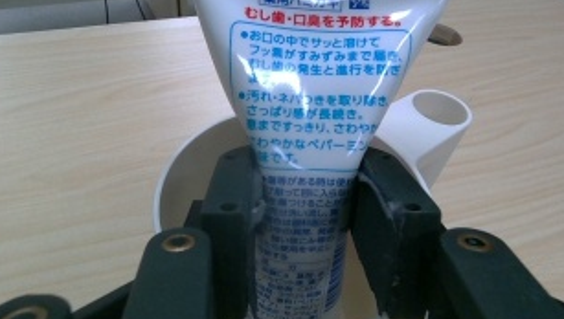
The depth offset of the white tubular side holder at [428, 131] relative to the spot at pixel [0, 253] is -52 millimeters.
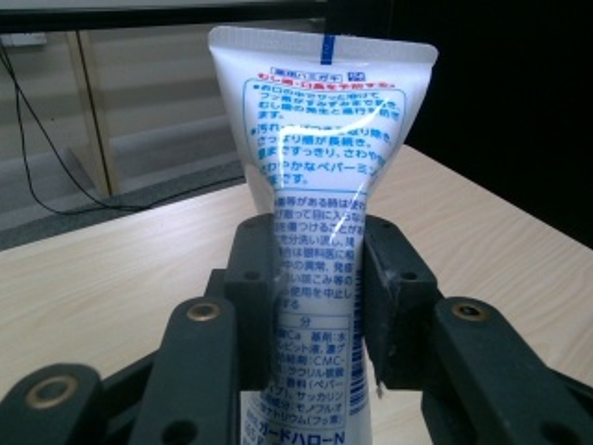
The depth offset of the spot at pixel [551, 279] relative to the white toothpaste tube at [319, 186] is 367 millimeters.
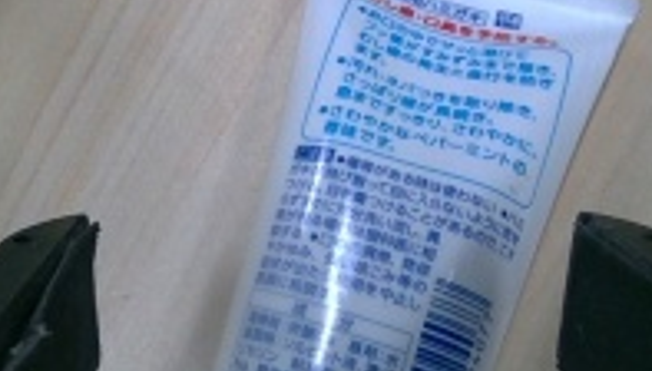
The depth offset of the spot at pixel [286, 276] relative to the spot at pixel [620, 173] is -32 millimeters.
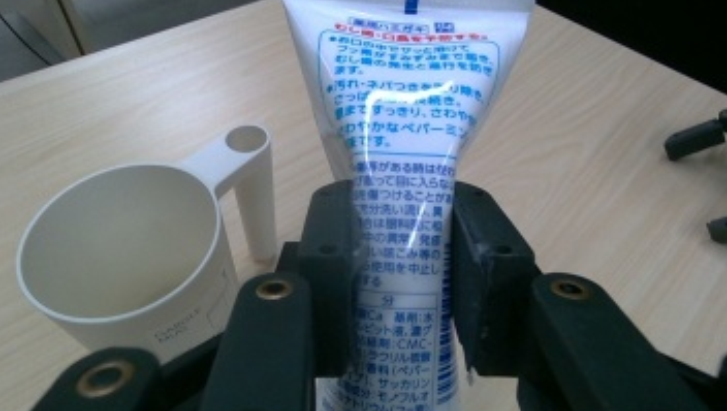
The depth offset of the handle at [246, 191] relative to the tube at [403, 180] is 125 millimeters.
